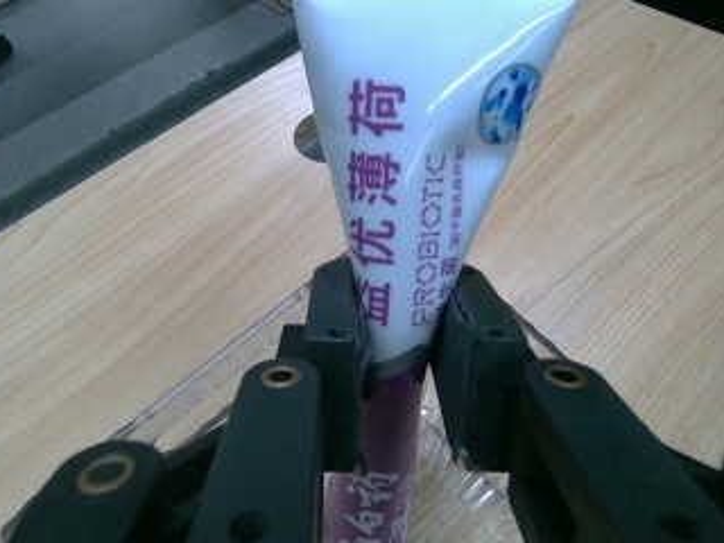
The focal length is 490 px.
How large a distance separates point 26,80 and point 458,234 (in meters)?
1.687

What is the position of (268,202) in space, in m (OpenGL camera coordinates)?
(-0.055, 0.040, -0.283)

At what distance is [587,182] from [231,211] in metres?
0.203

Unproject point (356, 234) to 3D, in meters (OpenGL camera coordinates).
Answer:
(-0.001, 0.006, -0.083)

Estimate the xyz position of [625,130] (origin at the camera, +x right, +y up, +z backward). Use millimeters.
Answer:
(160, 86, -302)

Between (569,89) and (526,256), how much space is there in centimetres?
14.2

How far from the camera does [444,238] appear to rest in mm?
82

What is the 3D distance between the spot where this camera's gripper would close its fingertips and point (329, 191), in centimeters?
18.2

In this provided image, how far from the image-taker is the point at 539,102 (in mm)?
319

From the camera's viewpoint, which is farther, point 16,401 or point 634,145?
point 634,145

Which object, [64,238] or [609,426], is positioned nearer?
[609,426]

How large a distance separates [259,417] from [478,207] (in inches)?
1.88

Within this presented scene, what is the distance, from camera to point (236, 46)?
139.5cm

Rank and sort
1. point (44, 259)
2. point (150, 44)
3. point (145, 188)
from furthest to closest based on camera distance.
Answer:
point (150, 44) → point (145, 188) → point (44, 259)

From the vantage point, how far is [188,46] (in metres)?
1.404

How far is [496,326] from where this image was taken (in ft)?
0.265

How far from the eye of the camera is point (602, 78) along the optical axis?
0.330 m

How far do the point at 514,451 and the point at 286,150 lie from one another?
261mm

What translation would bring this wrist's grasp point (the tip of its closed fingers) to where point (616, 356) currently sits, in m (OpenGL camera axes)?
(0.108, -0.032, -0.112)

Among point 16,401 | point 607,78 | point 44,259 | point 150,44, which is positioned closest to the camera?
point 16,401

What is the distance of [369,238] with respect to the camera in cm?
8.2

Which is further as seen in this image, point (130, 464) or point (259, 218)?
point (259, 218)

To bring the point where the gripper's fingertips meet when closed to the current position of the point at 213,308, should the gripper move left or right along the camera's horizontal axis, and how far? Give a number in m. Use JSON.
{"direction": "left", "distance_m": 0.081}

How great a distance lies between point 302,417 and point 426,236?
0.036 m

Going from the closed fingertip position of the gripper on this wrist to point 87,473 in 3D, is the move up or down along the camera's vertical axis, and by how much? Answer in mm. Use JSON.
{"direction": "down", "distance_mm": 17}

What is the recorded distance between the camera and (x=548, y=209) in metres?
0.272

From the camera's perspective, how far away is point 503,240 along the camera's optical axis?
10.30 inches
